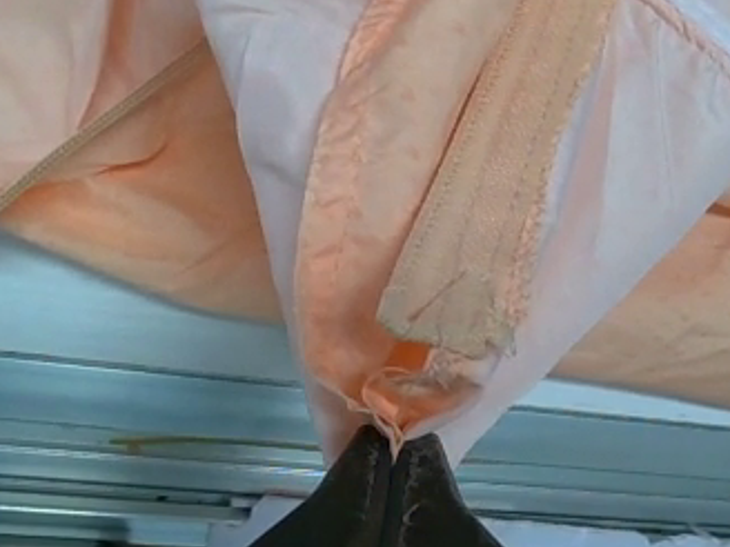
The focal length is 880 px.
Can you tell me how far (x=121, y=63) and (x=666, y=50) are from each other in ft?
0.435

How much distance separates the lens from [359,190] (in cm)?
16.7

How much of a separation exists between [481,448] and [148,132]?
146 mm

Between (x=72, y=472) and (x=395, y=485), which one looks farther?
(x=72, y=472)

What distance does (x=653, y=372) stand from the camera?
27.6cm

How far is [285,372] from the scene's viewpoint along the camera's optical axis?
276mm

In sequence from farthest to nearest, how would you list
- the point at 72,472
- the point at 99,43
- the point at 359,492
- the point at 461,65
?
1. the point at 72,472
2. the point at 99,43
3. the point at 461,65
4. the point at 359,492

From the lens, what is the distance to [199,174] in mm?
247

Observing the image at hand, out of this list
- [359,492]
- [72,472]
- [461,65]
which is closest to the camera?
[359,492]

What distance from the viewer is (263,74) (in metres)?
0.176

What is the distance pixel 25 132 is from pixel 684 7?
160 millimetres

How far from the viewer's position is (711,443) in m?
0.308

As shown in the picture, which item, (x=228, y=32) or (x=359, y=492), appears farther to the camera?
(x=228, y=32)

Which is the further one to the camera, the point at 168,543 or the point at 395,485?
the point at 168,543

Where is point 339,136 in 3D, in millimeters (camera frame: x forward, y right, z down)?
(169, -5, -26)

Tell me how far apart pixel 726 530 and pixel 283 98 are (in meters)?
0.244

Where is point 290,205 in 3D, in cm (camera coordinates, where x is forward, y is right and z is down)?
(17.8, -1.5, -1.3)

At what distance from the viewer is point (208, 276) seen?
0.252 m

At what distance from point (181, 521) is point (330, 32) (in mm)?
168

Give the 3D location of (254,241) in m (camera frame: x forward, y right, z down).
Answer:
(0.251, -0.031, -0.009)

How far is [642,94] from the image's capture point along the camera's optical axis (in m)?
0.192

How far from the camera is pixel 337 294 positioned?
162 millimetres
